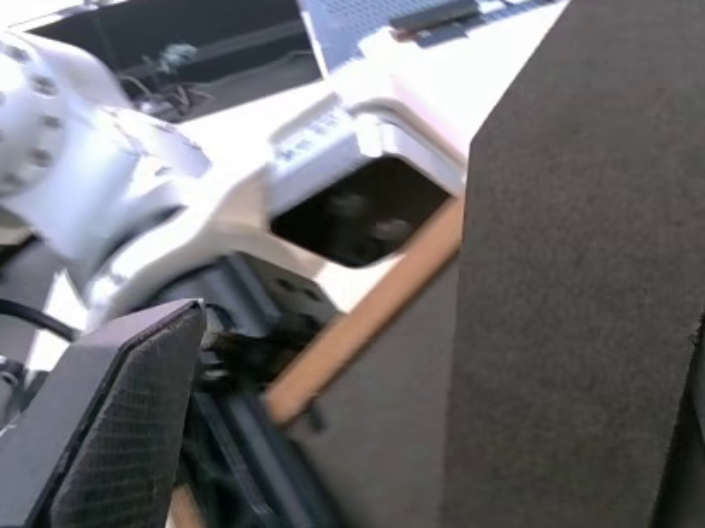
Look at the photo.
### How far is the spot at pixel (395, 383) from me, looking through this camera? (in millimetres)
about 140mm

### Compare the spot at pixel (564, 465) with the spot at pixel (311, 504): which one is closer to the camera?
the spot at pixel (564, 465)

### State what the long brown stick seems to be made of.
It seems to be made of wood.

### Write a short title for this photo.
Robot Arm Seen Past a Gripper

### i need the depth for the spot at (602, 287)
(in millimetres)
about 97mm

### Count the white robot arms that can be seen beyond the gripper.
There is one white robot arm.

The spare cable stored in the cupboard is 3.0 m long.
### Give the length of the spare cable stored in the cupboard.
The spare cable is 3.0 m long.

